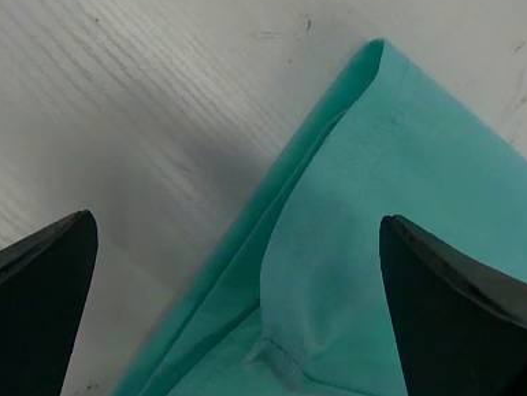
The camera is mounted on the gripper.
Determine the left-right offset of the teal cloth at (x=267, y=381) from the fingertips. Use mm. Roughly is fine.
That's 9 millimeters right.
